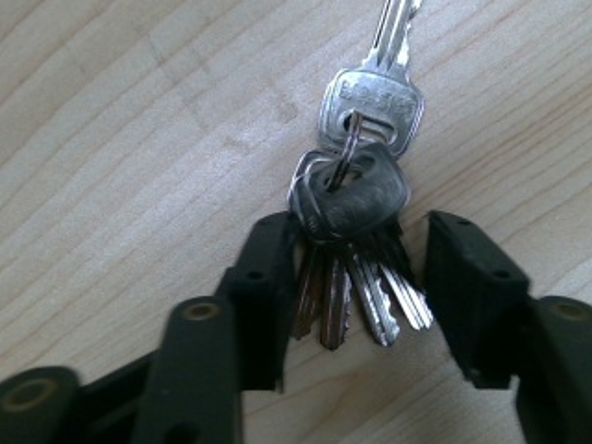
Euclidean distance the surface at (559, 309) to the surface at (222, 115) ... 9 cm
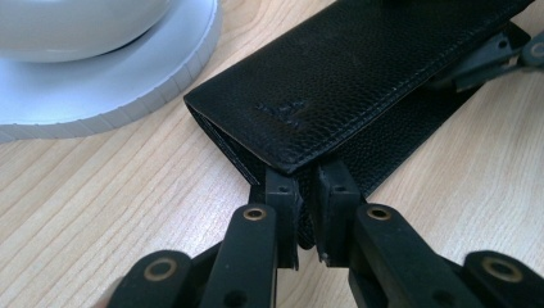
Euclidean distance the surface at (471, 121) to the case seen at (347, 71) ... 11 cm
